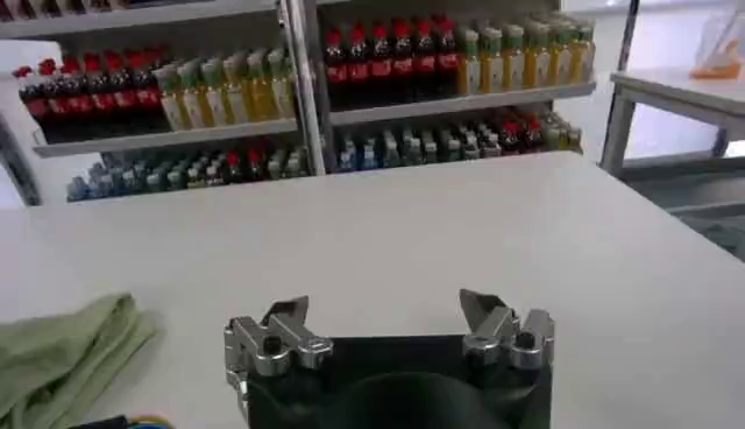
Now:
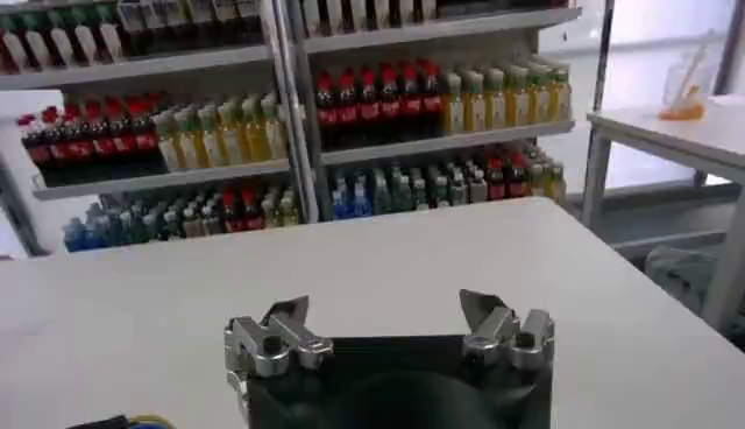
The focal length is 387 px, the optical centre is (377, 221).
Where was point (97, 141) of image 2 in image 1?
[97, 96]
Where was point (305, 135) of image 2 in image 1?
[313, 93]
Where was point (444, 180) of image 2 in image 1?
[456, 143]
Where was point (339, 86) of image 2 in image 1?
[349, 41]
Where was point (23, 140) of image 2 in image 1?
[21, 93]
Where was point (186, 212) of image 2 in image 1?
[191, 173]
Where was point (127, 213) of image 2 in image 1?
[130, 173]
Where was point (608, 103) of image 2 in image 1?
[633, 64]
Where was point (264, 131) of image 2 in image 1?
[271, 88]
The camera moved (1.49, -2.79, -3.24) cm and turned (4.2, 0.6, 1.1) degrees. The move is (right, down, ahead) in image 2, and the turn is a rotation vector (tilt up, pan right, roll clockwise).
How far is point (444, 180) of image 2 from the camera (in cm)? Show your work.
Same point in image 1: (456, 143)
Lens distortion: small
Corrected for the turn = (456, 143) rotated by (-4.2, -0.6, -1.1) degrees = (450, 171)
Disparity in y = 171 − 180 = -9 px, too small to triangulate
Depth by eye ≈ 139.5 cm
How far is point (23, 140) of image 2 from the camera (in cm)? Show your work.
Same point in image 1: (21, 93)
Lens distortion: small
Corrected for the turn = (21, 93) rotated by (-4.2, -0.6, -1.1) degrees = (19, 129)
Disparity in y = 129 − 140 = -11 px
Pixels from centre = 129 − 221 = -92 px
Depth = (focal length × move down − pixels from centre × move ahead) ÷ disparity = (387 × (-2.79) − (-92) × (-3.24)) ÷ (-11) = (-1079.73 − 298.08) ÷ (-11) = -1377.81 ÷ (-11) = 125.3 cm
